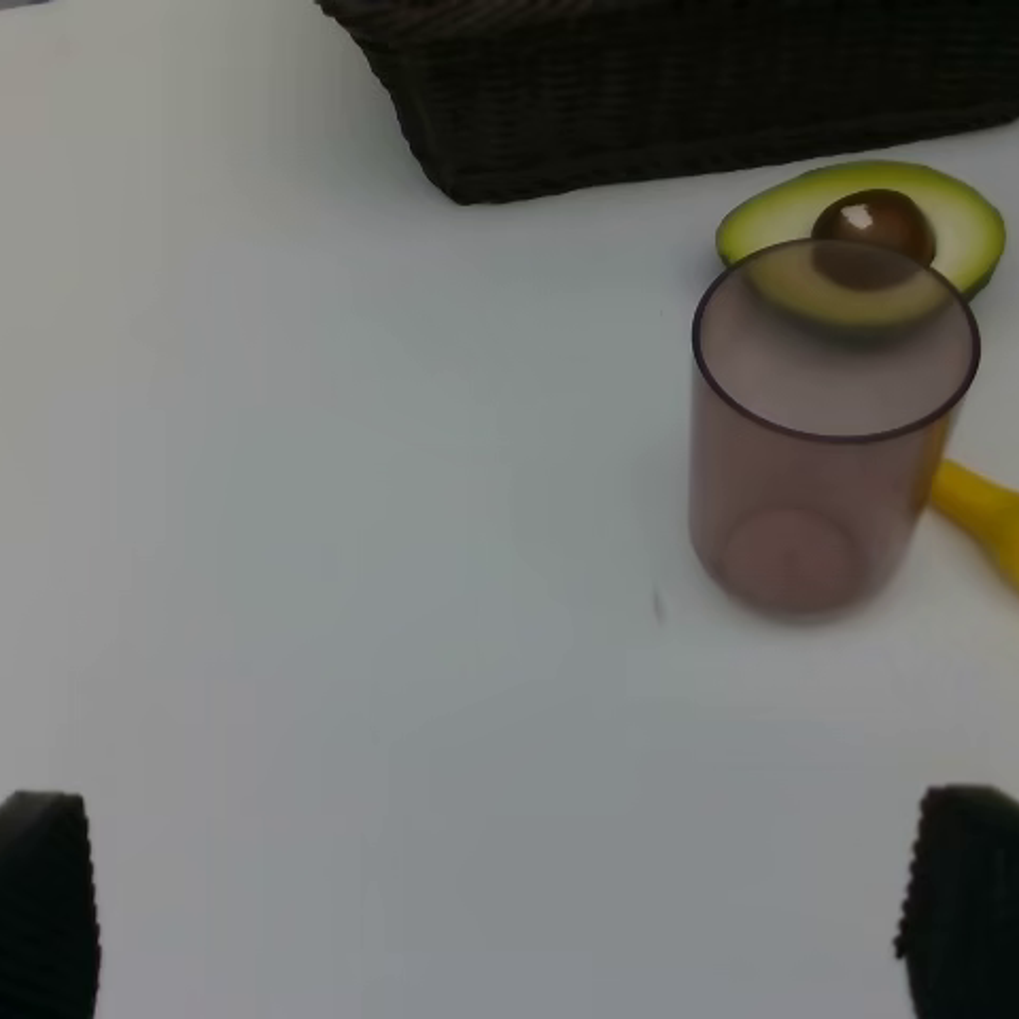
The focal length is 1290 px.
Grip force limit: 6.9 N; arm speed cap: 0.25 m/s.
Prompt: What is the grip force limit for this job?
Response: 6.9 N

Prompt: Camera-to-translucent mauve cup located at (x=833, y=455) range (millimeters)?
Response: About 301 mm

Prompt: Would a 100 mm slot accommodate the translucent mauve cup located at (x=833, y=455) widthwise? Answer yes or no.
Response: Yes

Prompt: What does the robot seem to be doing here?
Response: Tabletop pick-and-place

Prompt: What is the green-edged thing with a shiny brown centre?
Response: It is a halved avocado with its pit, possibly a toy one.

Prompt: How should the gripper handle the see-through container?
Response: Grip gently and keep it upright

